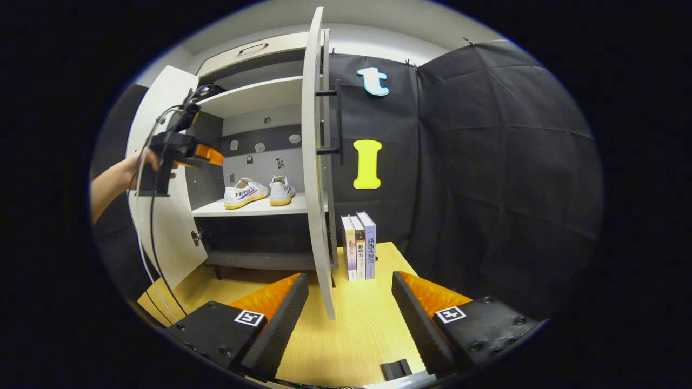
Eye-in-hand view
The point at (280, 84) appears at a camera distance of 40.1 centimeters.
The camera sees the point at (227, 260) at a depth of 45.9 centimeters.
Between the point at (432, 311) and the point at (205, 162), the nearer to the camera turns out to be the point at (432, 311).
